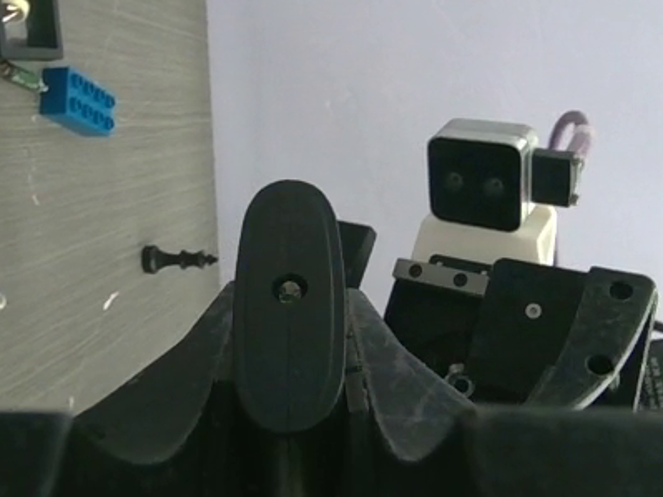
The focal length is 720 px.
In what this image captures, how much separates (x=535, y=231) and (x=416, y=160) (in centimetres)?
50.8

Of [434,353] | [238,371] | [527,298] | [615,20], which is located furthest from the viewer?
[615,20]

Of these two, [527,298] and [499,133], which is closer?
[527,298]

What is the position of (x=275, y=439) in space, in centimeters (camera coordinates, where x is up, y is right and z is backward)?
(-2.3, -0.7, -8.6)

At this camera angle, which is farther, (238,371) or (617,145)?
(617,145)

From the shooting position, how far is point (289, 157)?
825 millimetres

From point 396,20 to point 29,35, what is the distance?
1.525ft

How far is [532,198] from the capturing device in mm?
311

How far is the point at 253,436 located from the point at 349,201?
743 millimetres

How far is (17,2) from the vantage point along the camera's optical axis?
39.5 centimetres

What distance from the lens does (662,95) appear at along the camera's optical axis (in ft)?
2.524

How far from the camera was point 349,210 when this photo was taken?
0.828 m

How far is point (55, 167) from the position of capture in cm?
47.0

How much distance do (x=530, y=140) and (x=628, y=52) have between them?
54.6 cm

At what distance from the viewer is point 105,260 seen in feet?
1.788

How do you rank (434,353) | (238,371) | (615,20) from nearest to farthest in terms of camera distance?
(238,371) < (434,353) < (615,20)

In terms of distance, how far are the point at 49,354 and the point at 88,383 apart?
6.2cm

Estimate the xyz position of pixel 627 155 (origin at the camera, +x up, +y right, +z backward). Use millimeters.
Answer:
(102, 320, -784)

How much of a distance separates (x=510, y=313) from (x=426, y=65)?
55.9 centimetres

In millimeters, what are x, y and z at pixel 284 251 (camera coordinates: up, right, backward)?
(0, -7, -99)

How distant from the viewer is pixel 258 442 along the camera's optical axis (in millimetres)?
89

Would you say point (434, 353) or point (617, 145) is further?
point (617, 145)

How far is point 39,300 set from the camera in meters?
0.454
